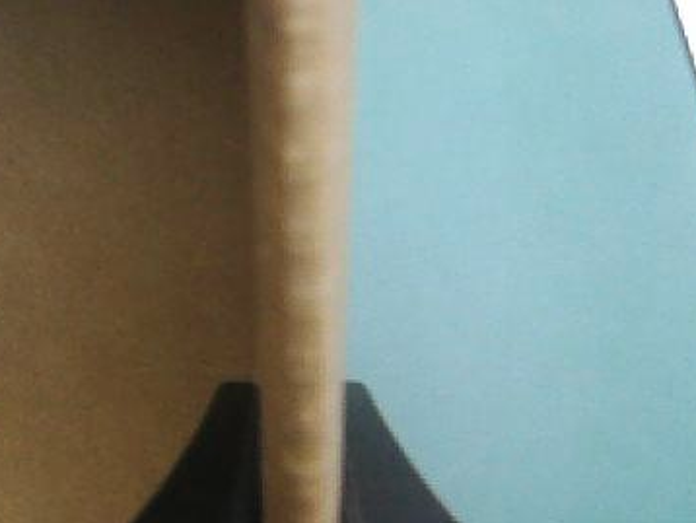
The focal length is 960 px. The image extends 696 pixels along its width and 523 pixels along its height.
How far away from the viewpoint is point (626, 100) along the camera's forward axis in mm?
286

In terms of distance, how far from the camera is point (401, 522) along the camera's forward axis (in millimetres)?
88

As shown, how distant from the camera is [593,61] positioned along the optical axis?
0.285 meters

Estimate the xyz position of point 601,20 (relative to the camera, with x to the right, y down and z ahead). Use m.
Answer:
(0.075, -0.071, 0.287)

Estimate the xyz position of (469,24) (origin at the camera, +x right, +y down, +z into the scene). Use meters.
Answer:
(0.036, -0.070, 0.281)

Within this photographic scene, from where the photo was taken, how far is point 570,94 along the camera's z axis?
28.3 cm

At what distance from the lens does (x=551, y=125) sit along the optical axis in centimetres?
28.2

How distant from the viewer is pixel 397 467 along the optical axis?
9.8 centimetres

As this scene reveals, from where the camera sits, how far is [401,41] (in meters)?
0.277

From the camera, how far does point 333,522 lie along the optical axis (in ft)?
0.274

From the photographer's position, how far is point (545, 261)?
278 millimetres
